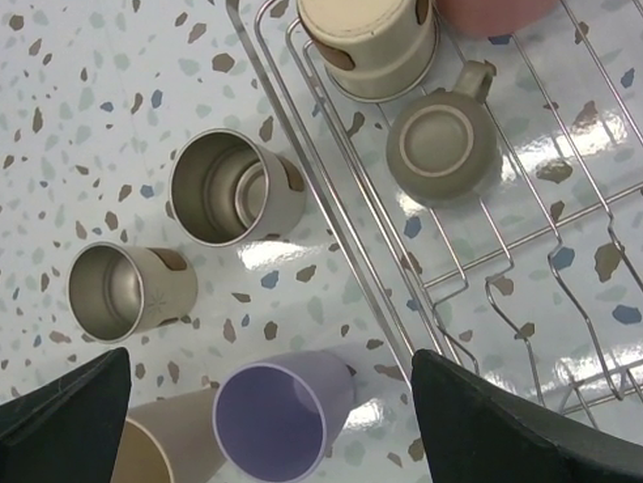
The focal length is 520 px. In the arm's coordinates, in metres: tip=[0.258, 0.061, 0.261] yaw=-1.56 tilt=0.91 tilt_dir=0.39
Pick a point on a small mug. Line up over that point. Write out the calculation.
Small mug: pixel (442, 148)
Spot straight below the gripper: (421, 309)
Gap right in the image ≈ 0.025 m
Gap up in the image ≈ 0.095 m
Image right, in the arm's axes = (cos(yaw), sin(yaw)) = (cos(-1.56), sin(-1.56)) = (0.011, -1.000)
Image up, in the arm's axes = (-sin(yaw), cos(yaw)) = (1.000, 0.011)
Move = gap right × image right + gap up × image up = 0.025 × (0.011, -1.000) + 0.095 × (1.000, 0.011) = (0.095, -0.024) m
New position = tip + move = (0.258, 0.061) + (0.095, -0.024) = (0.353, 0.037) m
Length of the move = √(0.095² + (-0.024)²) = 0.098 m
Lined up already (within 0.02 m)? 0.098 ≥ 0.02, so no
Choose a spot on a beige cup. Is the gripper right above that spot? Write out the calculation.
Beige cup: pixel (169, 454)
Spot straight below the gripper: (421, 309)
Gap right in the image ≈ -0.135 m
Gap up in the image ≈ -0.089 m
Image right, in the arm's axes = (cos(yaw), sin(yaw)) = (cos(-1.56), sin(-1.56)) = (0.011, -1.000)
Image up, in the arm's axes = (-sin(yaw), cos(yaw)) = (1.000, 0.011)
Move = gap right × image right + gap up × image up = -0.135 × (0.011, -1.000) + (-0.089) × (1.000, 0.011) = (-0.090, 0.134) m
New position = tip + move = (0.258, 0.061) + (-0.090, 0.134) = (0.168, 0.195) m
Length of the move = √((-0.090)² + 0.134²) = 0.161 m
Lined up (within 0.02 m)? 0.161 ≥ 0.02, so no
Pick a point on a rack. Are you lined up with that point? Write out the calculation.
Rack: pixel (349, 186)
Spot straight below the gripper: (421, 309)
Gap right in the image ≈ -0.054 m
Gap up in the image ≈ 0.092 m
Image right, in the arm's axes = (cos(yaw), sin(yaw)) = (cos(-1.56), sin(-1.56)) = (0.011, -1.000)
Image up, in the arm's axes = (-sin(yaw), cos(yaw)) = (1.000, 0.011)
Move = gap right × image right + gap up × image up = -0.054 × (0.011, -1.000) + 0.092 × (1.000, 0.011) = (0.091, 0.055) m
New position = tip + move = (0.258, 0.061) + (0.091, 0.055) = (0.349, 0.116) m
Length of the move = √(0.091² + 0.055²) = 0.106 m
Lined up (within 0.02 m)? 0.106 ≥ 0.02, so no
